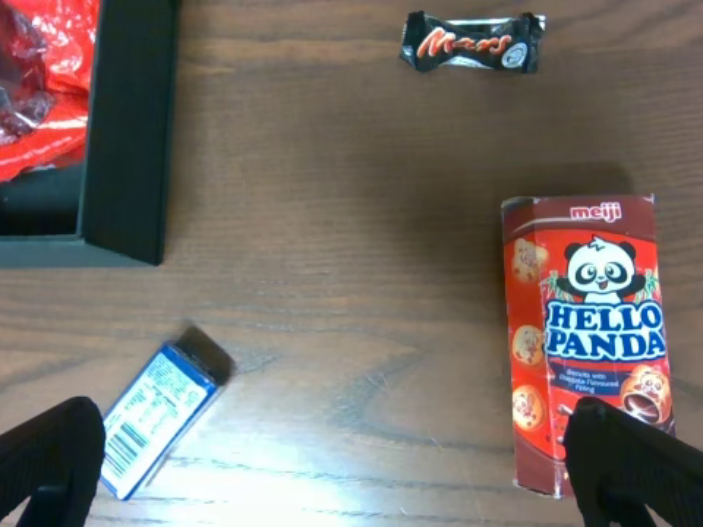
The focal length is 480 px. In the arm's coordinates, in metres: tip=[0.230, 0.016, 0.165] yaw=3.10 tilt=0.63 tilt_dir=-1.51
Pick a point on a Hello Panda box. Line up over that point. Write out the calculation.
Hello Panda box: at (589, 350)
Spot straight below the gripper: (355, 384)
Gap right in the picture ≈ 0.110 m
Gap up in the picture ≈ 0.019 m
Picture right, in the arm's axes = (cos(yaw), sin(yaw)) = (cos(3.10), sin(3.10)) = (-0.999, 0.042)
Picture up, in the arm's axes = (-sin(yaw), cos(yaw)) = (-0.042, -0.999)
Move = gap right · picture right + gap up · picture up = 0.110 · (-0.999, 0.042) + 0.019 · (-0.042, -0.999) = (-0.111, -0.014) m
New position = tip + move = (0.230, 0.016) + (-0.111, -0.014) = (0.119, 0.002) m
Length of the move = √((-0.111)² + (-0.014)²) = 0.112 m
Lined up before moving (within 0.02 m)? 0.112 ≥ 0.02, so no
